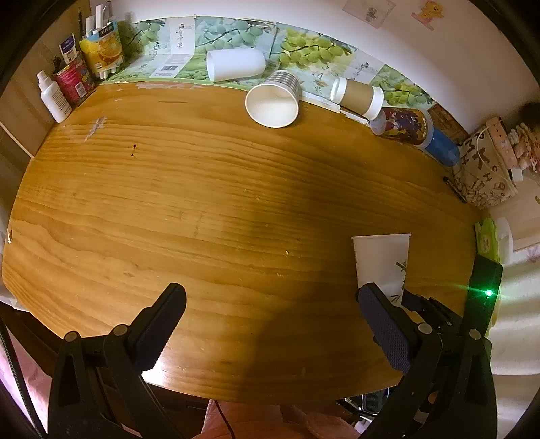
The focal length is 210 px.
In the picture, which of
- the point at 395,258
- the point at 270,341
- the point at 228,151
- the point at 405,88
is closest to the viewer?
the point at 395,258

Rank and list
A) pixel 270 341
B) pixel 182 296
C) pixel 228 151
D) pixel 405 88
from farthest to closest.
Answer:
pixel 405 88
pixel 228 151
pixel 270 341
pixel 182 296

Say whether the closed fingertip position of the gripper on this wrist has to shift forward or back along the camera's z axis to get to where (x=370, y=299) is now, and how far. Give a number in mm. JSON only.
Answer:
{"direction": "back", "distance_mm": 37}

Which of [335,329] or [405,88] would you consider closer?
[335,329]

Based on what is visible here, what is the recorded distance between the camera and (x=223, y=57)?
241mm

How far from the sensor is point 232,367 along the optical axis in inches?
7.53

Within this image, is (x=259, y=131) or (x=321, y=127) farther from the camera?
(x=321, y=127)

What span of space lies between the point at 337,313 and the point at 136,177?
1.013ft

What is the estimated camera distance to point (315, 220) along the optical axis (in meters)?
0.258

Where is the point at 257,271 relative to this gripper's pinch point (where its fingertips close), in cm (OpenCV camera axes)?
(-1.4, 1.6, 9.6)

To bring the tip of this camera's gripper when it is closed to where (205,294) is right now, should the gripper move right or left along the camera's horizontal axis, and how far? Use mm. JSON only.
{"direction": "left", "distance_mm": 71}

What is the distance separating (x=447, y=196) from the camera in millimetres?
352

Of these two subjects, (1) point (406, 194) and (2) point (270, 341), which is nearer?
(2) point (270, 341)

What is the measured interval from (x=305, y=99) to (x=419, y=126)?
0.222 meters

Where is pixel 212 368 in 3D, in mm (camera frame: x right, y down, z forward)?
(-65, 161, 187)

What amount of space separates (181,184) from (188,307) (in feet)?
0.474

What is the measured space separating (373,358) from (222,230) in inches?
10.73

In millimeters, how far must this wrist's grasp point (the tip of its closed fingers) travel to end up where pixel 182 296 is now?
56

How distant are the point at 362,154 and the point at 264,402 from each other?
15.33 inches

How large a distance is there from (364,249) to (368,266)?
20 millimetres

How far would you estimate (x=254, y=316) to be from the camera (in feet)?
0.699

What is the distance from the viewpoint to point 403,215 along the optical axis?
296 millimetres

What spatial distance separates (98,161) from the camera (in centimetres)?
21.4

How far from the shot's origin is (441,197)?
343 millimetres

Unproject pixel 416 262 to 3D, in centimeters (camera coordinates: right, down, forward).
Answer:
(24.2, 6.1, 27.9)

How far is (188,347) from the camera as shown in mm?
188

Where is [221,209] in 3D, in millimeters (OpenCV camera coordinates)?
(-57, -19, 236)
